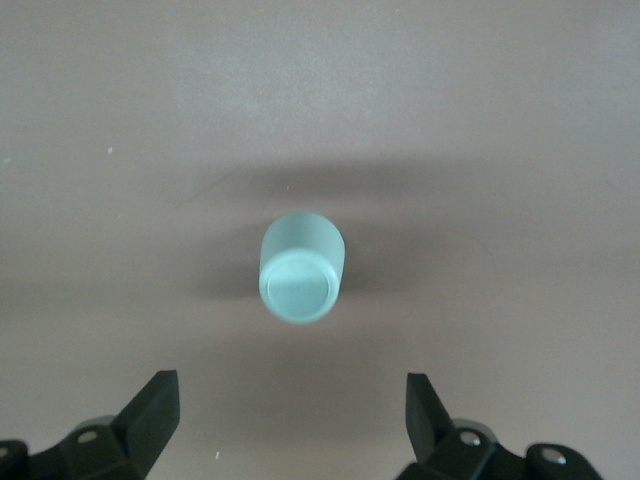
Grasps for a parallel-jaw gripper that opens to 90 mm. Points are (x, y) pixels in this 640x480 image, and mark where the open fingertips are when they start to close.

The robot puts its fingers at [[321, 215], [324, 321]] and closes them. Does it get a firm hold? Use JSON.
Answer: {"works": true}

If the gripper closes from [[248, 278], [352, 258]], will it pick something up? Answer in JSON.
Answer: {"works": true}

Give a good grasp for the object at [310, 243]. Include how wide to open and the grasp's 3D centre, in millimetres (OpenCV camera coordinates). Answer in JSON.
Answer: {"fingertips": [[251, 263], [351, 272]], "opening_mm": 77, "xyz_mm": [-16, 20, 296]}

